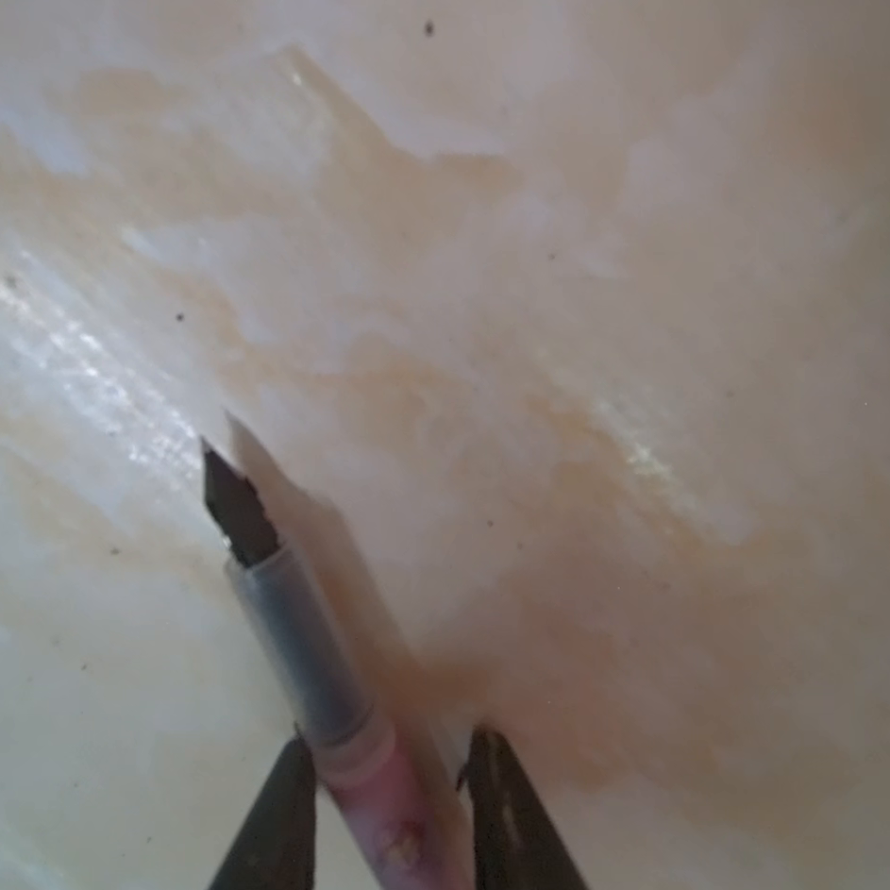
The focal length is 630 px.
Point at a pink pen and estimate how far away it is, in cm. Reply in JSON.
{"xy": [346, 729], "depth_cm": 9.0}
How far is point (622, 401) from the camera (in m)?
0.079
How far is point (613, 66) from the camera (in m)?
0.068
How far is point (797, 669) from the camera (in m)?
0.088
